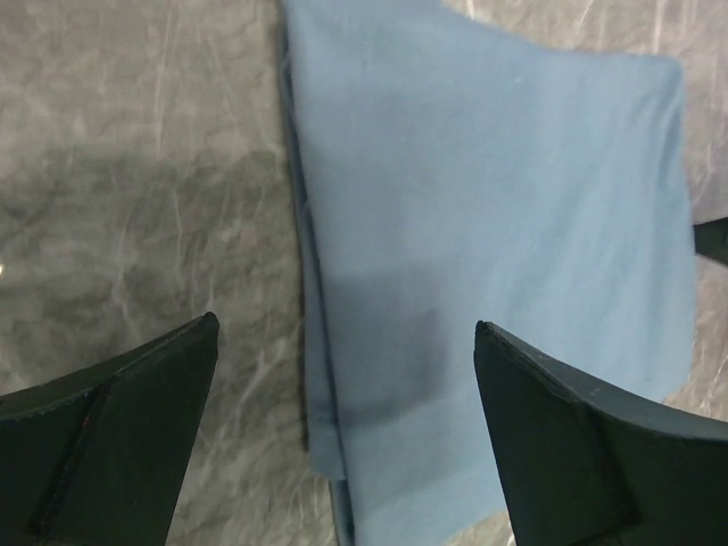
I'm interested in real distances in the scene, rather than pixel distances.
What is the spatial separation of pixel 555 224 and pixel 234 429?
0.172 metres

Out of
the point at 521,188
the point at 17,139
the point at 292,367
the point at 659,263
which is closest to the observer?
the point at 17,139

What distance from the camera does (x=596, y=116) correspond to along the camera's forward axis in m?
0.234

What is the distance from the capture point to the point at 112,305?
0.137 m

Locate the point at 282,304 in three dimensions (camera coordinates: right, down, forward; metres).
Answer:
(-0.030, 0.011, 0.169)

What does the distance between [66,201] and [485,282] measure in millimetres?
155

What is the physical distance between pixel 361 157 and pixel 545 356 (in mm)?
89

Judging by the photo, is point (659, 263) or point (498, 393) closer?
point (498, 393)

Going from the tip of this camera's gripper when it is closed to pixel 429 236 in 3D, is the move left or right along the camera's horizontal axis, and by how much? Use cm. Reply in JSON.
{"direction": "right", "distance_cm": 3.2}

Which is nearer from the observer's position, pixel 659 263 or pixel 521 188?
pixel 521 188

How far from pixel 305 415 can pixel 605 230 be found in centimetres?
18.6

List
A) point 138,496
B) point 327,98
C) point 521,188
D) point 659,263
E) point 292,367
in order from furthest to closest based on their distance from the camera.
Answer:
1. point 659,263
2. point 521,188
3. point 292,367
4. point 327,98
5. point 138,496

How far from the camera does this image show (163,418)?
11.0cm

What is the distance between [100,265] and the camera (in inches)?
5.32

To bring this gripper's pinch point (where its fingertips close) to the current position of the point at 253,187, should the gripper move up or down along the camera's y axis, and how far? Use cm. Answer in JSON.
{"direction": "up", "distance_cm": 5.0}

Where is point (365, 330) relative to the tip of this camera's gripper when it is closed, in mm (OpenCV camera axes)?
(7, 2, 9)

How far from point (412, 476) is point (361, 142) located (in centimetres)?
12.6

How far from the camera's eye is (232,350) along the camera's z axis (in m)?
0.159

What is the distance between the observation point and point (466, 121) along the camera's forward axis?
0.181 metres

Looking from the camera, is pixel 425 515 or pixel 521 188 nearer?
pixel 425 515

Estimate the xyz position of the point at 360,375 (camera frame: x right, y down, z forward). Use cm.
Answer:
(-0.1, 3.5, 15.7)

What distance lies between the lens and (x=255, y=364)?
16.4cm

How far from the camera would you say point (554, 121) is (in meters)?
0.214

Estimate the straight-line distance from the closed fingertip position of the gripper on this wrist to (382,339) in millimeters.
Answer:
19

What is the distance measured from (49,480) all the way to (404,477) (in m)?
0.126

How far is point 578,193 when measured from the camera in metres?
0.227

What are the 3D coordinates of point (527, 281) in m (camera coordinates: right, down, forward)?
(0.077, 0.003, 0.208)
